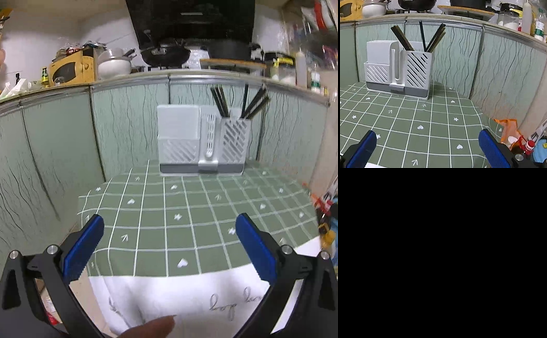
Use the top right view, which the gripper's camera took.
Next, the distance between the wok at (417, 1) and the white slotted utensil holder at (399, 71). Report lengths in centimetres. 72.3
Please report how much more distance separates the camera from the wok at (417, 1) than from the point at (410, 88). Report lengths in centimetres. 38.8
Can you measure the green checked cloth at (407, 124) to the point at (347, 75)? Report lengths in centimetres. 83.7
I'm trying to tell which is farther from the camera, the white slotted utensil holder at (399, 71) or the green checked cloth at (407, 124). white slotted utensil holder
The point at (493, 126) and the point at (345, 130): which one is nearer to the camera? point at (345, 130)
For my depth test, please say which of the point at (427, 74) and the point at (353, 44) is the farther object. point at (353, 44)
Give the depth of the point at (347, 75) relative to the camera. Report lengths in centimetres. 79.5
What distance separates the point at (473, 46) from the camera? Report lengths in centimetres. 66.7
